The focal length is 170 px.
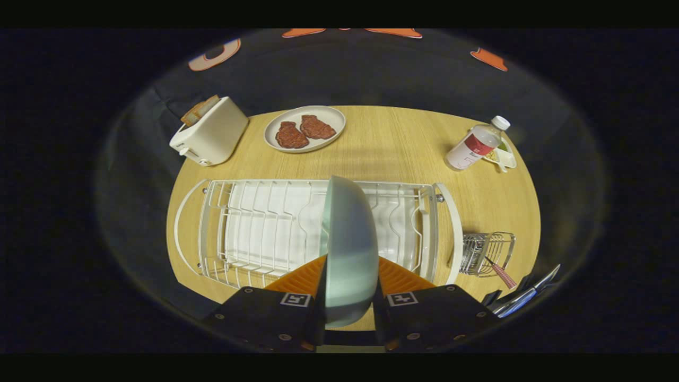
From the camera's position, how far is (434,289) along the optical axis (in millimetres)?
72

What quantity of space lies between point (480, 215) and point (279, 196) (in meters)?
0.45

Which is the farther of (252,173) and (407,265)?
(252,173)

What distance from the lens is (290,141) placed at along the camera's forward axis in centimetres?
37.1

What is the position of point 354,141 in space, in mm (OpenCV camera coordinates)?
(23, -147, 375)

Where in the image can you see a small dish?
(504, 157)

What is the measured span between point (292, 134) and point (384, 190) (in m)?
0.26

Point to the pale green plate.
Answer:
(347, 249)

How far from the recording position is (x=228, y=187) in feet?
1.16

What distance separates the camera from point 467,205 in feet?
1.04

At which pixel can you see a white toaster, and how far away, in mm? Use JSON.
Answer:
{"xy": [212, 132], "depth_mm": 293}

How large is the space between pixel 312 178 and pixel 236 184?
187mm

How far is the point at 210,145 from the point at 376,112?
42.6 cm

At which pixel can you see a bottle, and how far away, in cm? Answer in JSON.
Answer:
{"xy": [476, 144], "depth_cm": 22.8}

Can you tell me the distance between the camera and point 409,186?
0.30 meters

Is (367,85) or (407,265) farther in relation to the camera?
(367,85)

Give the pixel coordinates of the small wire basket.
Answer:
[488, 252]

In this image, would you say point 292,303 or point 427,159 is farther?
point 427,159

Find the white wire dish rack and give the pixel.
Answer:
(318,228)

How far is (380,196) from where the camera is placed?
322mm

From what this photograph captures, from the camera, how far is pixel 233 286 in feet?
0.90

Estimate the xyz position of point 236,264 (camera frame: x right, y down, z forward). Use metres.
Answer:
(-0.239, 0.168, 0.303)

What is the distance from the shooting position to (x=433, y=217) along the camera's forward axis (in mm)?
240
